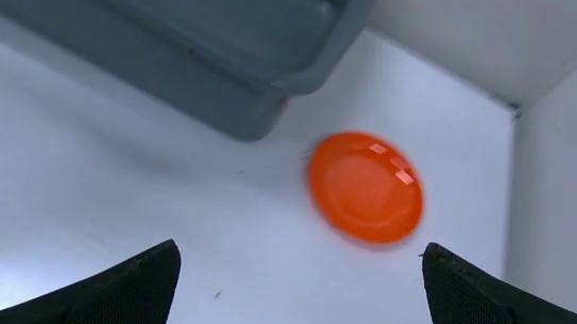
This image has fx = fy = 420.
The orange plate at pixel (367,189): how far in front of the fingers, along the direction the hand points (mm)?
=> 259 mm
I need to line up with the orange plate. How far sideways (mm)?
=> 66 mm to the right
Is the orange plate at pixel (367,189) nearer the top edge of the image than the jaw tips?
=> yes
